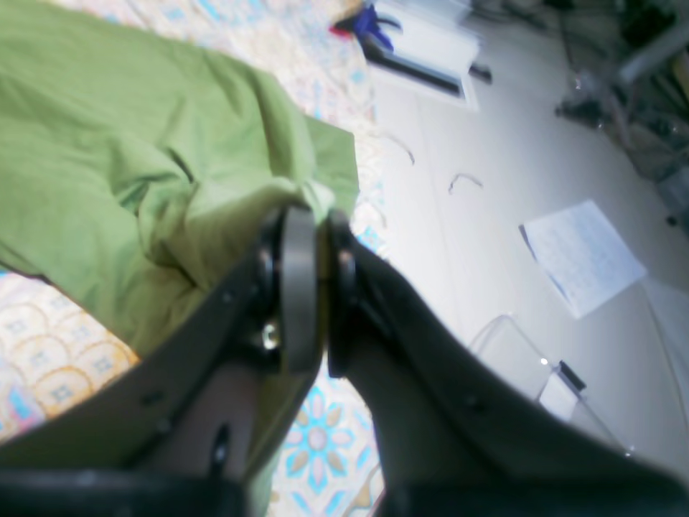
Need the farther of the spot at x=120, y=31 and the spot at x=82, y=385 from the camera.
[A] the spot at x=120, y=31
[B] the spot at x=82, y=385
A
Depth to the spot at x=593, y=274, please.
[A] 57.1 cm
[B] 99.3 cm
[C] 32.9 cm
A
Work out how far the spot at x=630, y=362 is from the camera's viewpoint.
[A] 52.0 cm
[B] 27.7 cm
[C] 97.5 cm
A
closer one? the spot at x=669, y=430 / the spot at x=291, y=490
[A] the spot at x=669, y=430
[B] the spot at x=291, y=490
B
